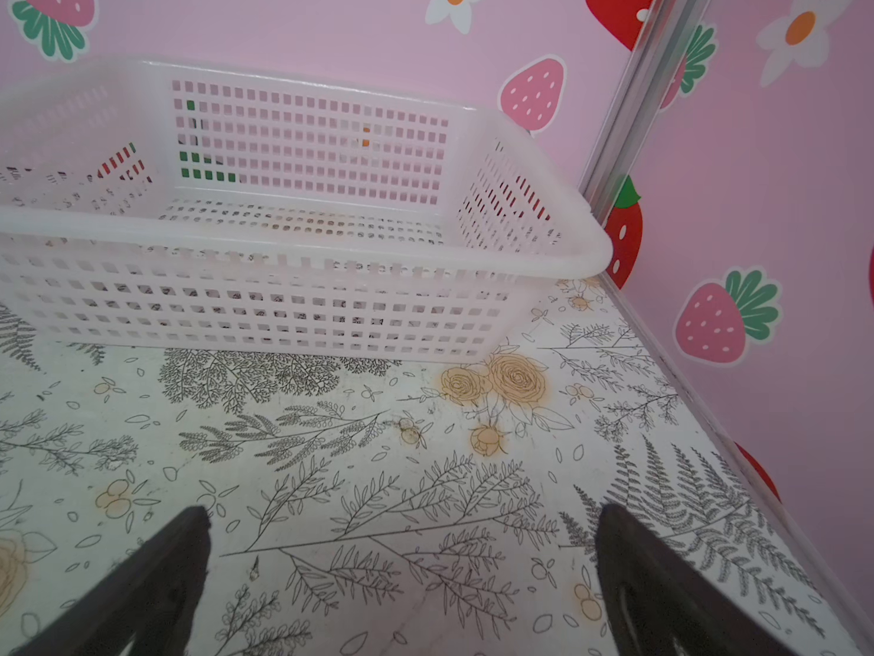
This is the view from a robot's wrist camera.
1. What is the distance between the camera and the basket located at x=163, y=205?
About 14 inches.
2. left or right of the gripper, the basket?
Left.
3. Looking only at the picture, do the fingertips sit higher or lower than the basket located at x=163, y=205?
Lower.
